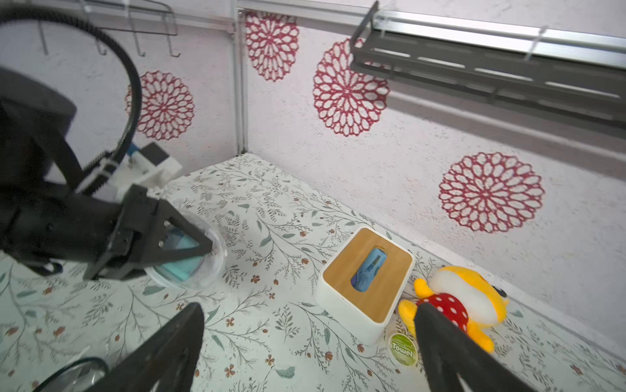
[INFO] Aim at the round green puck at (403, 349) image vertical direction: Down
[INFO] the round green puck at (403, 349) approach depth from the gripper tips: 0.145 m
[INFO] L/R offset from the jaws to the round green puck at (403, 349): Right 0.146 m
